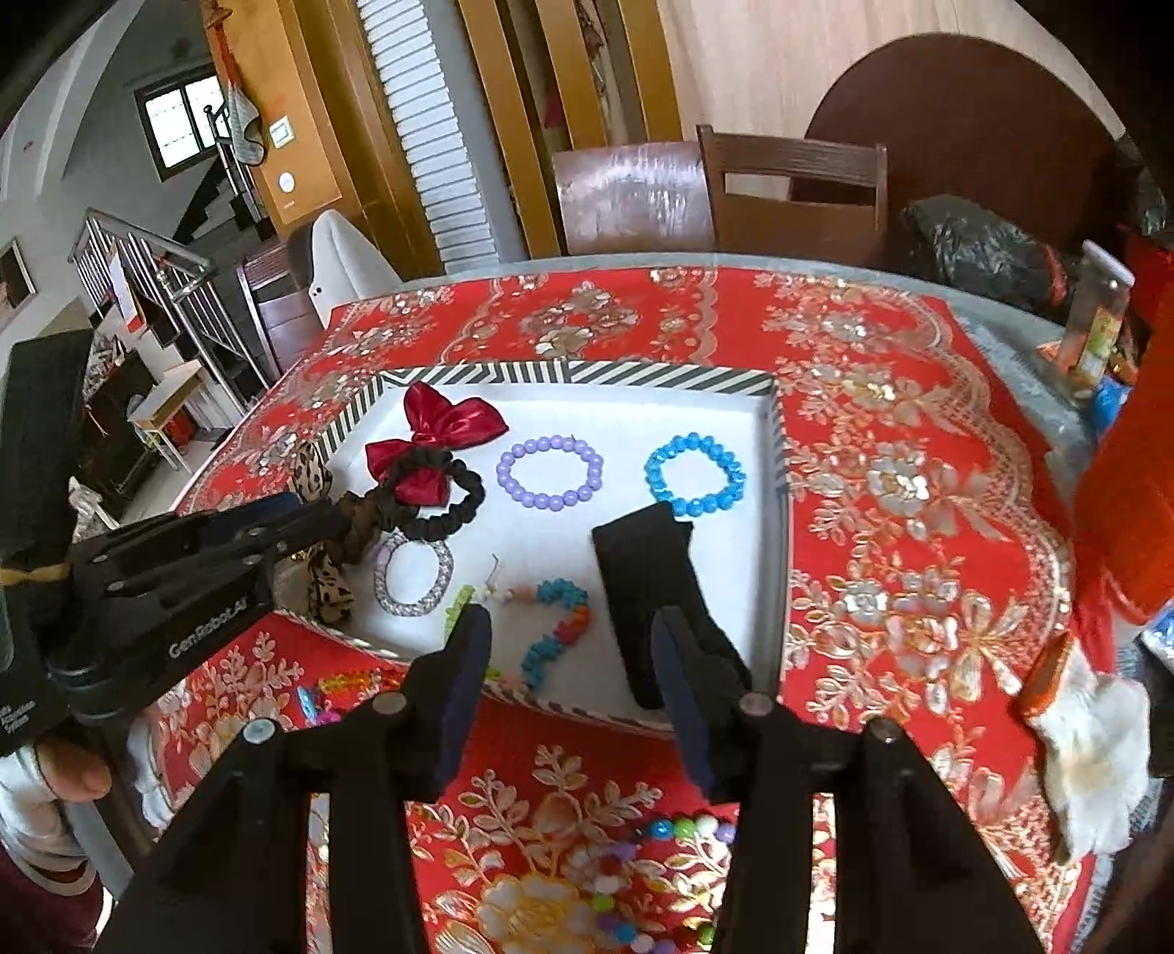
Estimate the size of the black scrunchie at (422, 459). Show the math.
Physical size: about 6.0 cm
Edge pixels: (406, 536), (452, 456)
Apparent size = sqrt((452 - 406)^2 + (536 - 456)^2) = 92 px
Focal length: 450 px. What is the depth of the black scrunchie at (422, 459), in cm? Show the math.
Distance = focal length * physical size / apparent size = 450 * 6.0 / 92 = 29.3 cm
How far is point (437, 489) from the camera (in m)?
0.279
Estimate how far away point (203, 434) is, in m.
2.351
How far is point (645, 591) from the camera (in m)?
0.190
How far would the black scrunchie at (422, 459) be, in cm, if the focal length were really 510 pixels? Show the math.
Distance = focal length * physical size / apparent size = 510 * 6.0 / 92 = 33.3 cm
